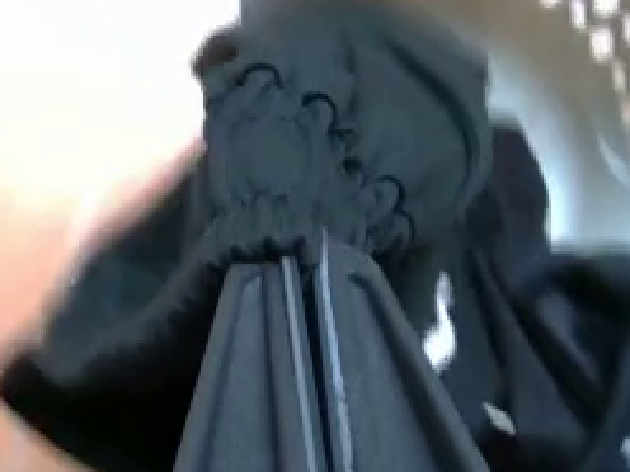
- Find the depth of the spot at pixel (21, 87). (Unit: millimetres)
= 666
- Camera distance of the spot at pixel (21, 118)? (Unit: millimetres)
= 661
- From this vantage point, how far off is the spot at pixel (67, 59)? (Unit: millimetres)
= 681
- Estimate the true distance between the spot at pixel (39, 229) and the spot at pixel (67, 59). (Unit: millimetres)
= 147
- What is the distance between the camera and the spot at pixel (125, 128)? (Unit: millimetres)
= 683
- Give me the depth of the spot at pixel (39, 229). (Unit: millimetres)
= 647
- Any idea how far the spot at pixel (21, 87) is from the spot at pixel (19, 247)? (Unit: millimetres)
= 134
